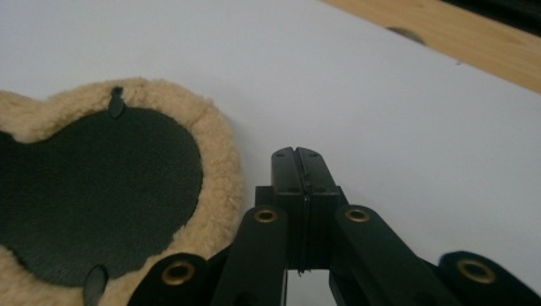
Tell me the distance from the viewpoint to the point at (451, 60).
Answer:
~21.6 cm
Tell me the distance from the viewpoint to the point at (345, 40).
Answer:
~22.0 cm
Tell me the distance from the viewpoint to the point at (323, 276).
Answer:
~13.8 cm
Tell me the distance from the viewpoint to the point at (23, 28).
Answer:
~20.9 cm
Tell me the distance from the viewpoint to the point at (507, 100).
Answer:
~20.0 cm
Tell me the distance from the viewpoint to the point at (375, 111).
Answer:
~18.9 cm
